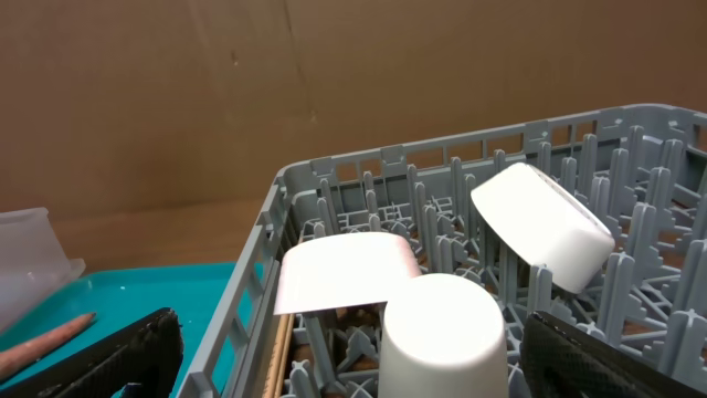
The left/right displacement of the carrot @ [28, 352] relative to the tool tip is 32.8 cm to the left.
From the hand camera's perspective, the carrot @ [28, 352] is offset from the gripper centerline by 22.1 cm down.
